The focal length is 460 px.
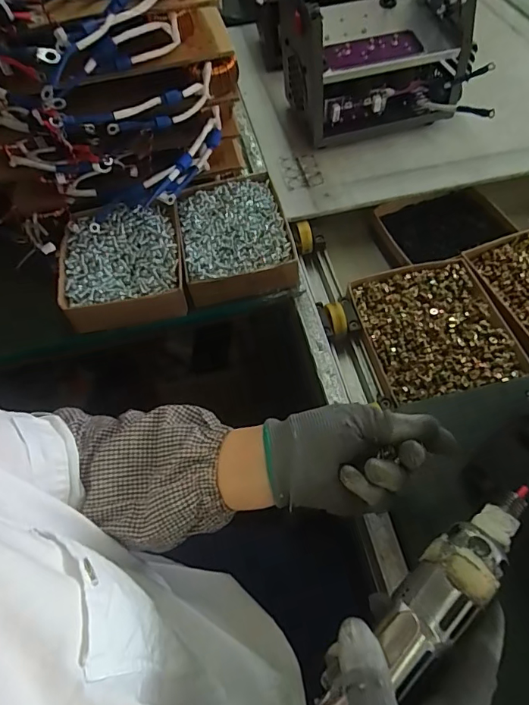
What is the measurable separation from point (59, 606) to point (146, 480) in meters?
0.122

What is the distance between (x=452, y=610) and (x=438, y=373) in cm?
28.6

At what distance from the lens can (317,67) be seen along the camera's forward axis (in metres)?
0.603

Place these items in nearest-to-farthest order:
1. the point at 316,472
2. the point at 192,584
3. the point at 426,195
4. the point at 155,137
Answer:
the point at 316,472 < the point at 192,584 < the point at 155,137 < the point at 426,195

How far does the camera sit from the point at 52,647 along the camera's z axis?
0.238 metres

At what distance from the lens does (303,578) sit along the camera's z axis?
49.7 centimetres

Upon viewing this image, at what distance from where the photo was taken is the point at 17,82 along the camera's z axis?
0.486 m

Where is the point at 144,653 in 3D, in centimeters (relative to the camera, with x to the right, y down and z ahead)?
(-7.1, 17.7, 28.1)

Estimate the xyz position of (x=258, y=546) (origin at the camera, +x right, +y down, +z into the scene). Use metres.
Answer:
(-0.006, 0.216, 0.527)

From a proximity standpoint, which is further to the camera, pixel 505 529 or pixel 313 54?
pixel 313 54

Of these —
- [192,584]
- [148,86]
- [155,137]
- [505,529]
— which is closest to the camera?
[505,529]

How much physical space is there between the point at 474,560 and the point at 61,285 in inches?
19.28

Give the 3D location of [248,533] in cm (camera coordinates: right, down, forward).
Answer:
(-1.8, 20.6, 53.8)

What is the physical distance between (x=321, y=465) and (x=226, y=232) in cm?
33.8

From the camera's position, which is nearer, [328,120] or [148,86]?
[148,86]

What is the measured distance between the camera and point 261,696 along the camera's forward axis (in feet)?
1.237

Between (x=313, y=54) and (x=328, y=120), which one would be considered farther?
(x=328, y=120)

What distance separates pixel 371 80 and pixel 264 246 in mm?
323

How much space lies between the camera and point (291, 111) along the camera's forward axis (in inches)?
29.88

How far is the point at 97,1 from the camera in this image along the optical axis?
1.486 feet

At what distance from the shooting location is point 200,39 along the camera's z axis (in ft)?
1.687

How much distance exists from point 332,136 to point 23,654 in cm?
69.3

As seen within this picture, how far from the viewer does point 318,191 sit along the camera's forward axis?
654 mm
